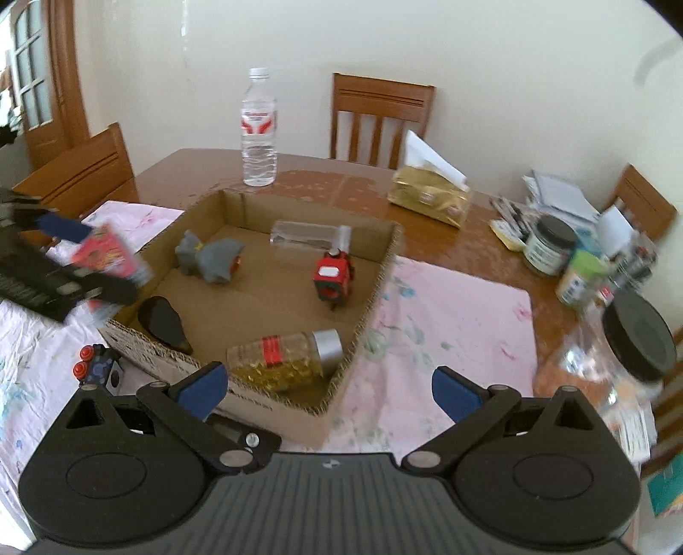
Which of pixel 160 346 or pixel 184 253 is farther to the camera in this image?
pixel 184 253

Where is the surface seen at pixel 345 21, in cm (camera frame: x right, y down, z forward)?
(5.0, -102.1, 87.0)

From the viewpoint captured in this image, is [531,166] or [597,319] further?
[531,166]

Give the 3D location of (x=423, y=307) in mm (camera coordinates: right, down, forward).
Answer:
(106, 17, 361)

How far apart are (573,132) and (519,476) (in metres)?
1.434

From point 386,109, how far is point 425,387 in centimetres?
109.8

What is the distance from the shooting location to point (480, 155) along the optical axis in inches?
43.59

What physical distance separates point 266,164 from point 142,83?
4.556ft

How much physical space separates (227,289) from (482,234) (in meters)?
0.407

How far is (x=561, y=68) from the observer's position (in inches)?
28.83

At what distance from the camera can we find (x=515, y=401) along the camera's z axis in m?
0.077

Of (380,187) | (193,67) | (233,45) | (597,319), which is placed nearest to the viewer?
(597,319)

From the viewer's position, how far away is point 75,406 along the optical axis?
6.3 centimetres

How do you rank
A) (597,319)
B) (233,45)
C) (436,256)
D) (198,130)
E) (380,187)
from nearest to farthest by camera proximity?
(597,319) → (436,256) → (380,187) → (233,45) → (198,130)

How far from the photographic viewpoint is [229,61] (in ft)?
3.464

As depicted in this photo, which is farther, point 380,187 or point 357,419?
point 380,187

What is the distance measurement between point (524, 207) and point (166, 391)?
2.241 feet

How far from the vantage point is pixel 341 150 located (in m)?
1.216

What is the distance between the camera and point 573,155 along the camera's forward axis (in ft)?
3.106

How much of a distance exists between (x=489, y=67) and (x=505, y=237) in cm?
88.9

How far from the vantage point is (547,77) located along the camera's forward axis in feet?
2.569

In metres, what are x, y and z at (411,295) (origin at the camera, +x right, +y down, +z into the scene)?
(0.094, 0.002, 0.374)

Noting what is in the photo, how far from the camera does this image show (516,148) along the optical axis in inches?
40.67
